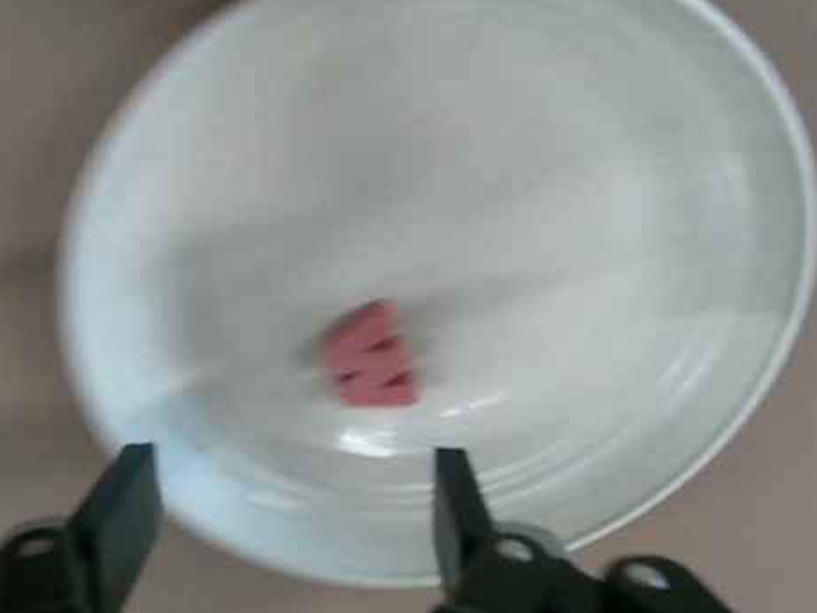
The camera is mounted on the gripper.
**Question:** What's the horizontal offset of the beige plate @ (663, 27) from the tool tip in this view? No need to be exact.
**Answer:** right by 0.09 m

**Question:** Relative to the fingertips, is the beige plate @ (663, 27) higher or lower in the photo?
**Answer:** higher

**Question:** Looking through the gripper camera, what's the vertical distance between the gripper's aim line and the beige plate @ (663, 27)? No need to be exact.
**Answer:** up by 0.11 m

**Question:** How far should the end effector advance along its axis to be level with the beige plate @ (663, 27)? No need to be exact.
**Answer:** 0.01 m

